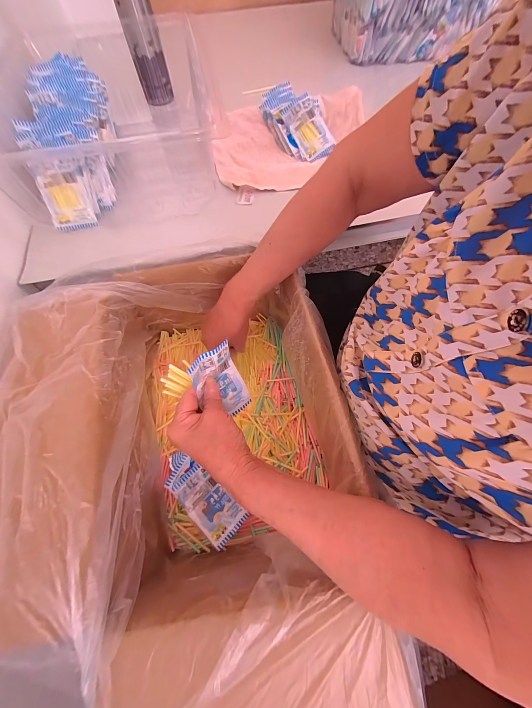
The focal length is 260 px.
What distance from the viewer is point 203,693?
0.622ft

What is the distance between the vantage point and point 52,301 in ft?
1.018

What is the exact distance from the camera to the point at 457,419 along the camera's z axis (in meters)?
0.182

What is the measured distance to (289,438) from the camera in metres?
0.431

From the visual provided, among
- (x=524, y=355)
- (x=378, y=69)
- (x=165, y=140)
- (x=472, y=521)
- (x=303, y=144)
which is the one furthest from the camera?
(x=378, y=69)

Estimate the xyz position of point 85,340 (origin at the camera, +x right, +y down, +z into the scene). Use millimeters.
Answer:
(-208, -15, 295)

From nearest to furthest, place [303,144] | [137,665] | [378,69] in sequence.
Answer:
[137,665] < [303,144] < [378,69]

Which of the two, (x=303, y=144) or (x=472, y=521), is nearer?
(x=472, y=521)

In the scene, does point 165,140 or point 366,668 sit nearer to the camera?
point 366,668

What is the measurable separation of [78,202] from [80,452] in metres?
0.409

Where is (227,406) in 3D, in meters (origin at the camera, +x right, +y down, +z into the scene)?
(-0.050, 0.069, 0.335)

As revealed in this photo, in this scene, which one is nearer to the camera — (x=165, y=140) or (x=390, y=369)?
(x=390, y=369)

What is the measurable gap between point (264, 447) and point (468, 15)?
1.105m

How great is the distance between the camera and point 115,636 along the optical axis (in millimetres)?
207

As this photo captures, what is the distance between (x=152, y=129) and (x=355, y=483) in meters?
0.799

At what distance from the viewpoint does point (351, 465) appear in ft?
0.896

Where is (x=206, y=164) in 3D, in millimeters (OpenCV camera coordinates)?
(-117, -369, 500)

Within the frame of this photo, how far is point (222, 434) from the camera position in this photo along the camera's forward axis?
10.36 inches

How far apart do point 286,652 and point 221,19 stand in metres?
1.552

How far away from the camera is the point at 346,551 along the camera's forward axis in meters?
0.199

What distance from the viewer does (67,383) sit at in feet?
0.839

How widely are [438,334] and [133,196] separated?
0.546m

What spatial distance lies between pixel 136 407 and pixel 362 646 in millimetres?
302
